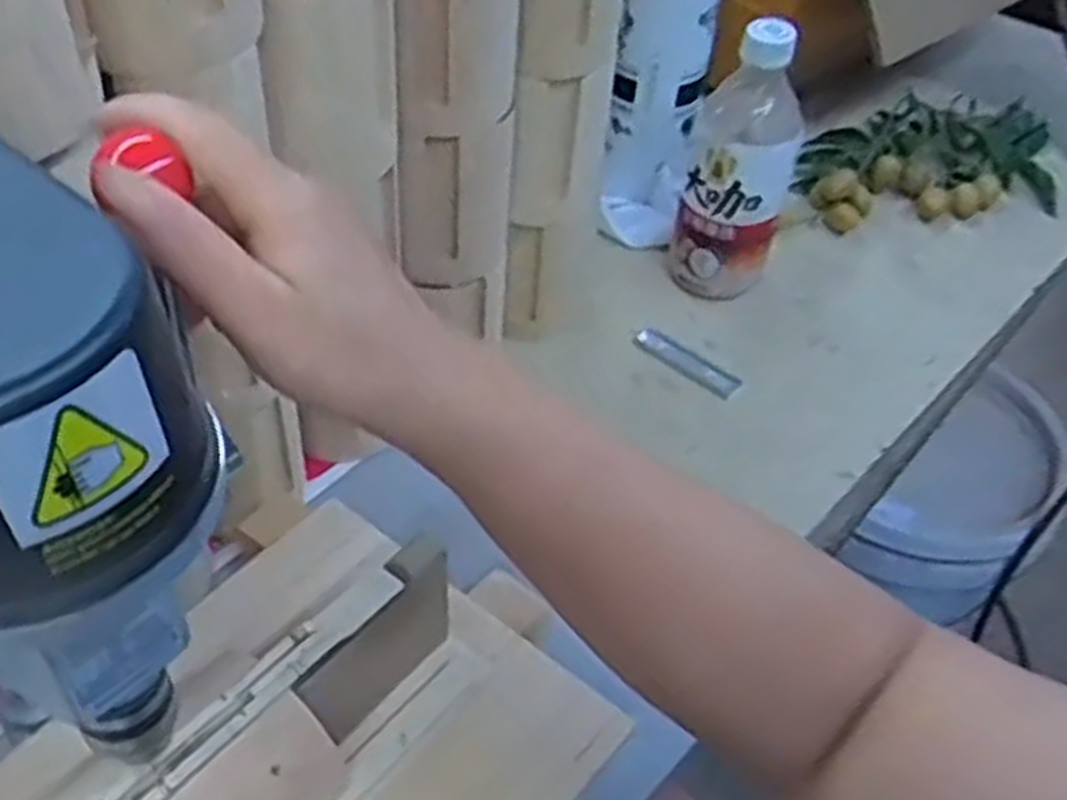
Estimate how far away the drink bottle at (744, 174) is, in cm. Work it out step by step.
Edge pixels: (777, 17), (706, 300)
Physical size ~ 19.4 cm
Apparent size = sqrt((777 - 706)**2 + (300 - 17)**2) = 292 px
Focal length ~ 1060 px
Depth = focal length * physical size / apparent size = 1060 * 19.4 / 292 = 70.4 cm
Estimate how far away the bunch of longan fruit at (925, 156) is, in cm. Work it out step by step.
Edge pixels: (795, 170), (1048, 146)
Physical size ~ 20.4 cm
Apparent size = sqrt((1048 - 795)**2 + (170 - 146)**2) = 254 px
Depth = focal length * physical size / apparent size = 1060 * 20.4 / 254 = 85.1 cm
